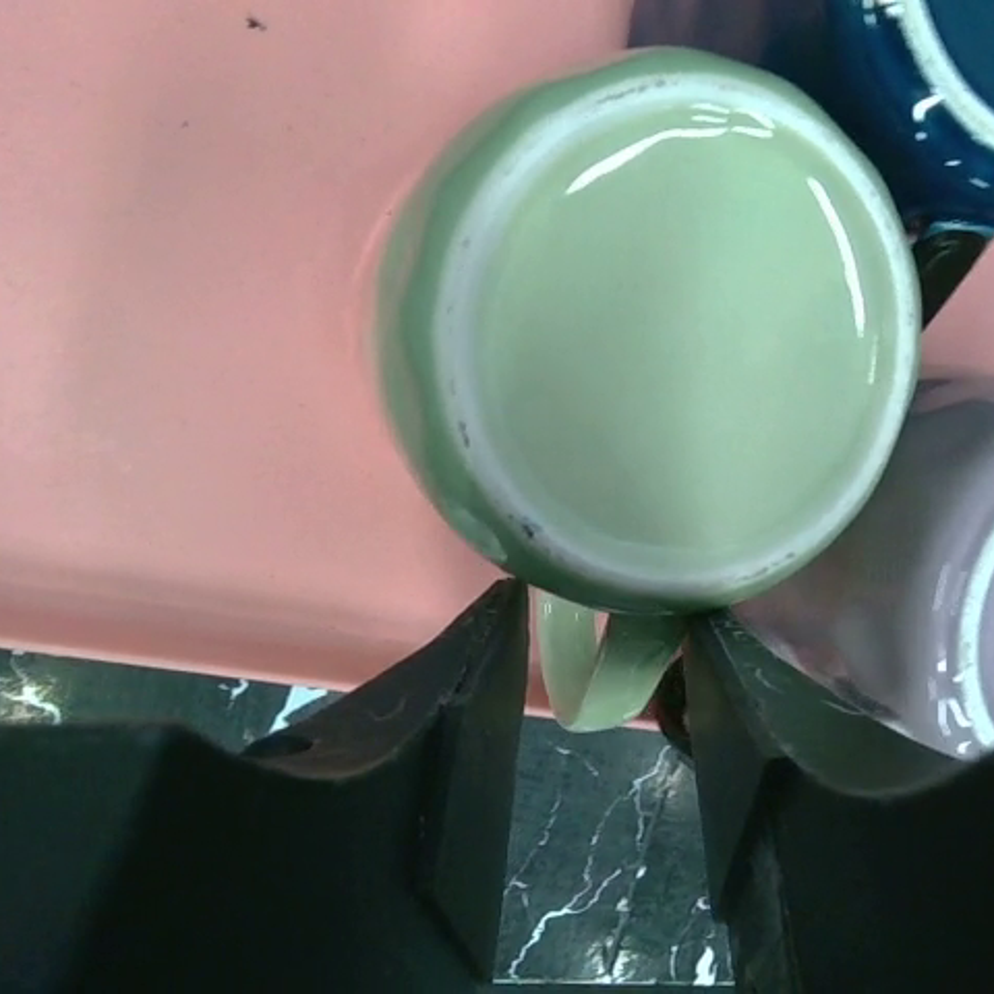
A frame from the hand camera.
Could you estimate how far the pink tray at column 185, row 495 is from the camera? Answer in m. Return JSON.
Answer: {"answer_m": 0.174}
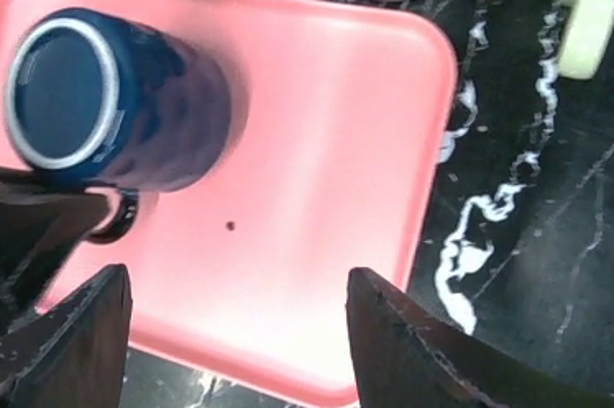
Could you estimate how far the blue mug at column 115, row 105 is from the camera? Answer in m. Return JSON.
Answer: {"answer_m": 0.277}
